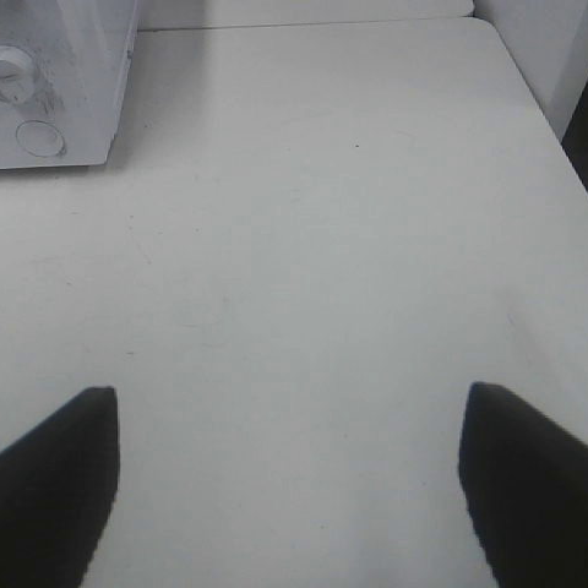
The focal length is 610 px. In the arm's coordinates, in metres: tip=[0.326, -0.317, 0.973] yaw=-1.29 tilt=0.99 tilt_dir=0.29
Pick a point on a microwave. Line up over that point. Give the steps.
Microwave: pixel (11, 82)
Where the gripper would land: below the image
Offset right in the image ≈ -0.190 m
Offset up in the image ≈ 0.316 m
Image right, in the arm's axes = (cos(yaw), sin(yaw)) = (cos(-1.29), sin(-1.29)) = (0.277, -0.961)
Image up, in the arm's axes = (-sin(yaw), cos(yaw)) = (0.961, 0.277)
Move = offset right * image right + offset up * image up = -0.190 * (0.277, -0.961) + 0.316 * (0.961, 0.277) = (0.251, 0.270) m
New position = tip + move = (0.326, -0.317) + (0.251, 0.270) = (0.577, -0.047) m
Length of the move = sqrt(0.251^2 + 0.270^2) = 0.369 m
Already lined up (within 0.02 m)? 0.369 >= 0.02, so no
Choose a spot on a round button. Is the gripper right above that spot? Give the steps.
Round button: pixel (38, 137)
Where the gripper would land: below the image
Offset right in the image ≈ -0.194 m
Offset up in the image ≈ 0.328 m
Image right, in the arm's axes = (cos(yaw), sin(yaw)) = (cos(-1.29), sin(-1.29)) = (0.277, -0.961)
Image up, in the arm's axes = (-sin(yaw), cos(yaw)) = (0.961, 0.277)
Move = offset right * image right + offset up * image up = -0.194 * (0.277, -0.961) + 0.328 * (0.961, 0.277) = (0.261, 0.277) m
New position = tip + move = (0.326, -0.317) + (0.261, 0.277) = (0.587, -0.040) m
Length of the move = sqrt(0.261^2 + 0.277^2) = 0.381 m
Lined up (within 0.02 m)? 0.381 >= 0.02, so no
